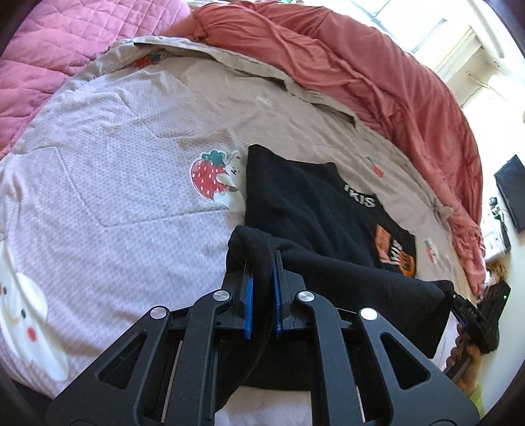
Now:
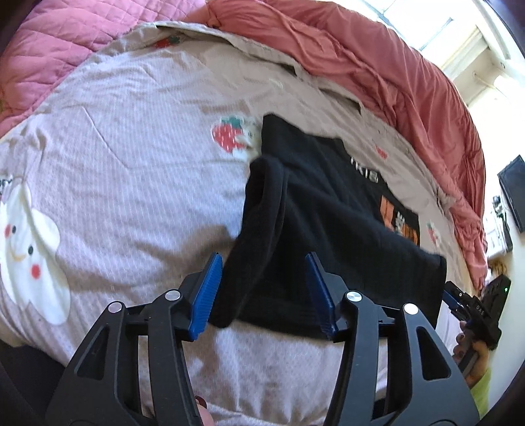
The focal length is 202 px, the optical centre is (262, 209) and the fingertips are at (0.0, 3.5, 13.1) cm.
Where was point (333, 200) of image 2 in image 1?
[324, 255]
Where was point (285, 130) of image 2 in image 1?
[271, 164]
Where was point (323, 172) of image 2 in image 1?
[312, 211]
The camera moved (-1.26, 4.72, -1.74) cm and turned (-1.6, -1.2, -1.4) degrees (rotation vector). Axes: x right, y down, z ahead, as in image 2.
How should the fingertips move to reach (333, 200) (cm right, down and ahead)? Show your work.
Match in image 1: (324, 255)
Lens distortion: small
With the camera's turn undone = (324, 255) rotated by (1.6, 1.2, 1.4) degrees = (327, 251)
Shift in y = 251 - 200 = 51 px
Pixels from centre = 251 - 209 = 42 px
Depth = (focal length * move down - pixels from centre * move ahead) / shift = (202 * 4.72 - 42 * (-1.74)) / 51 = (953.44 - (-73.08)) / 51 = 1026.52 / 51 = 20.1 cm
Right of the camera ~ 7.5 cm
Down from the camera ~ -0.9 cm
Offset = (right, down, depth) - fingertips = (7.5, -0.9, 20.1) - (0.0, 3.5, 13.1) = (7.5, -4.4, 7.0) cm
Between the fingers? no
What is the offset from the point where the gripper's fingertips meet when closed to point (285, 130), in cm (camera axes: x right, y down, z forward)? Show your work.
Match in image 1: (271, 164)
Lens distortion: too large to triangulate
Depth by eye ~ 26.0 cm
Right of the camera ~ 3.2 cm
Down from the camera ~ -10.7 cm
Offset = (right, down, depth) - fingertips = (3.2, -10.7, 26.0) - (0.0, 3.5, 13.1) = (3.2, -14.2, 12.9) cm
Between the fingers? no
